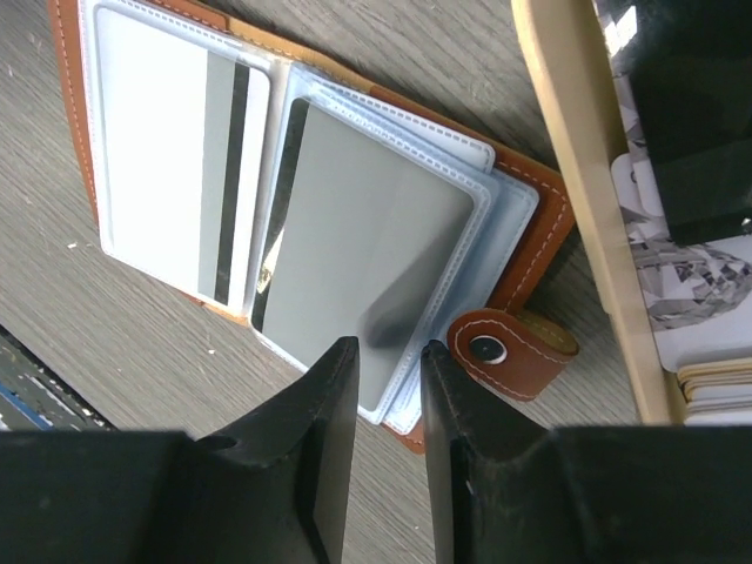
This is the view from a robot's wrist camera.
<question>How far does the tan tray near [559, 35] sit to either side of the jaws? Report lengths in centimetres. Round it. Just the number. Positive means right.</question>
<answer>+3</answer>
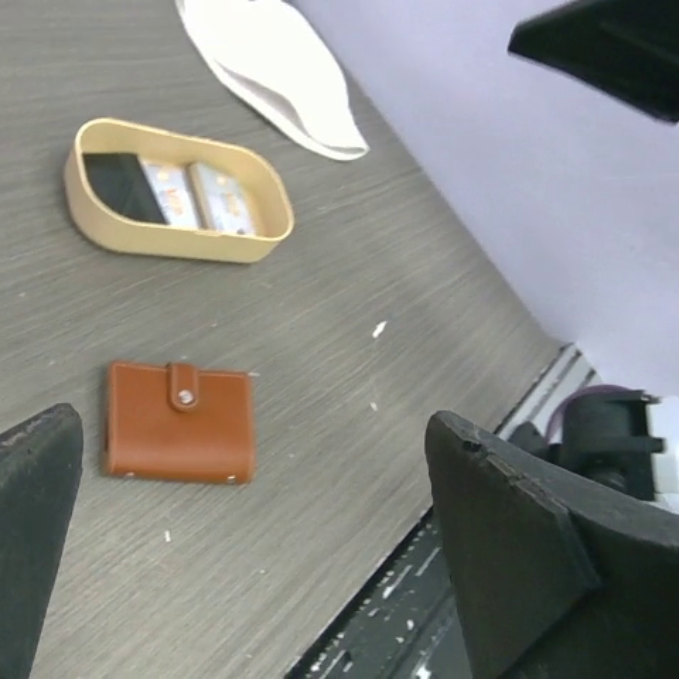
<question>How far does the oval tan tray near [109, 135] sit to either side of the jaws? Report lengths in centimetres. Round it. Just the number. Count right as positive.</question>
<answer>-12</answer>
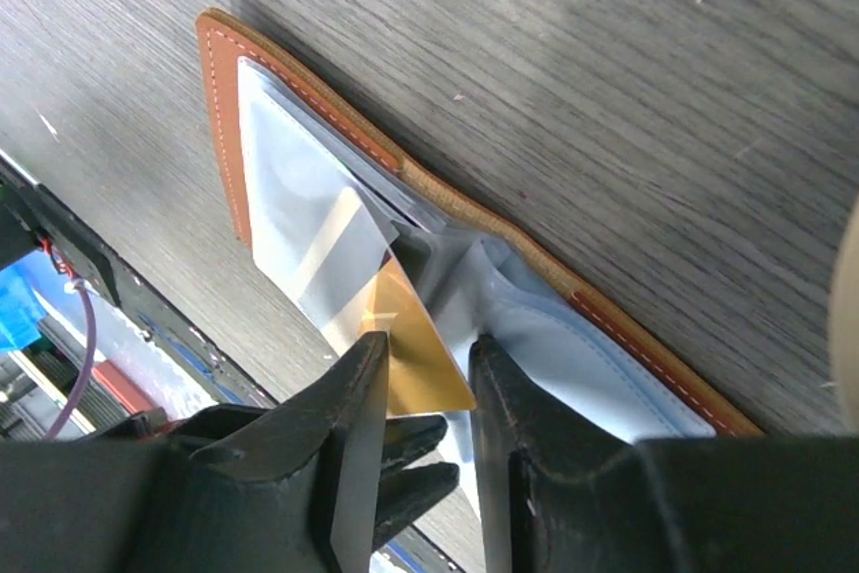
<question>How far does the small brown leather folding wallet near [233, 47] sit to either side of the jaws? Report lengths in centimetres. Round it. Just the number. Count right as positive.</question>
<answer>-4</answer>
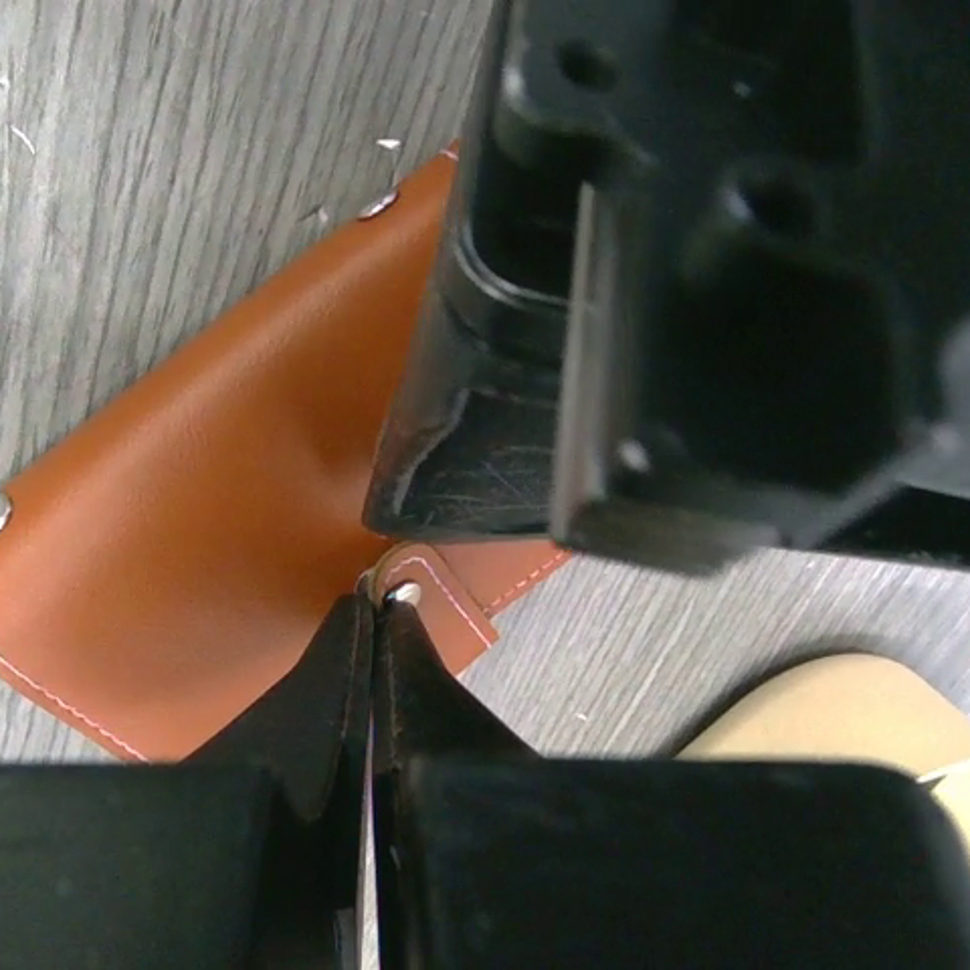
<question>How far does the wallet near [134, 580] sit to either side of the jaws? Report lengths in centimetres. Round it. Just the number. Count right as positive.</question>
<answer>-4</answer>
